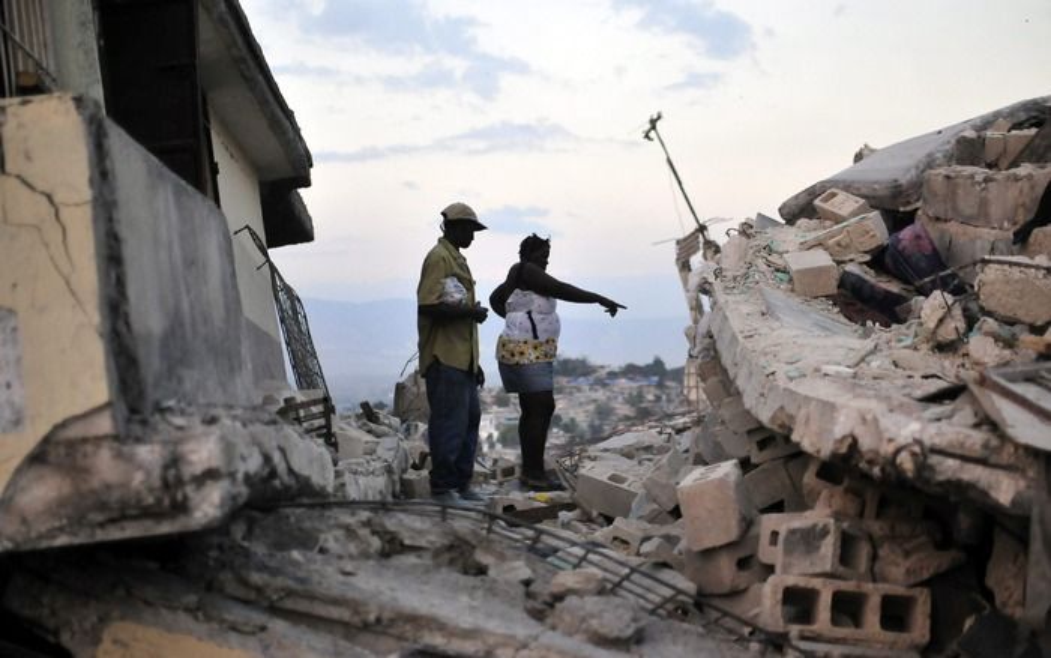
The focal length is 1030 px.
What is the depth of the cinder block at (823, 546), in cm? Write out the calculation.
Endpoints: (777, 546), (872, 554)
True span ≈ 36.9 cm
Span in pixels = √((872 - 777)² + (554 - 546)²) = 95 px
Distance from the camera = focal length × true span / span in pixels = 1030 × 36.9 / 95 = 400.1 cm
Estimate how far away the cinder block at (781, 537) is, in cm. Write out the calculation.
Endpoints: (757, 533), (831, 533)
True span ≈ 29.3 cm
Span in pixels = 831 - 757 = 74 px
Distance from the camera = focal length × true span / span in pixels = 1030 × 29.3 / 74 = 407.8 cm
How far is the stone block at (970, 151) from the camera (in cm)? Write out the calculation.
Endpoints: (968, 133), (968, 165)
True span ≈ 24.0 cm
Span in pixels = 165 - 133 = 32 px
Distance from the camera = focal length × true span / span in pixels = 1030 × 24.0 / 32 = 772.5 cm
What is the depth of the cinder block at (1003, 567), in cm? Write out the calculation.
Endpoints: (1008, 533), (1003, 612)
True span ≈ 28.6 cm
Span in pixels = √((1008 - 1003)² + (612 - 533)²) = 79 px
Distance from the camera = focal length × true span / span in pixels = 1030 × 28.6 / 79 = 372.9 cm
